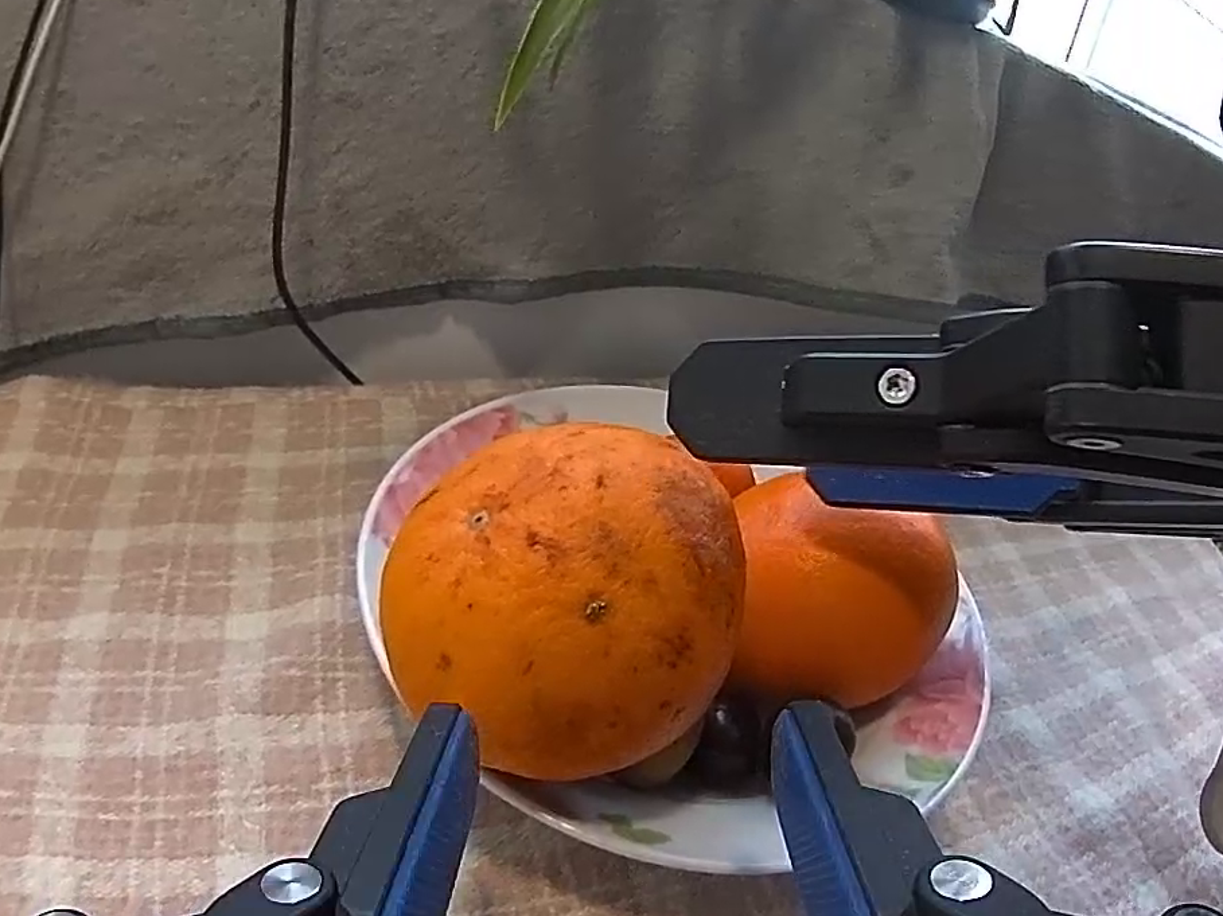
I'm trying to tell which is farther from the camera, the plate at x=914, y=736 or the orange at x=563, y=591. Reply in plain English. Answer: Between the plate at x=914, y=736 and the orange at x=563, y=591, the object deeper in the scene is the plate.
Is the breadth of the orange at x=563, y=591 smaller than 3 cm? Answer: No
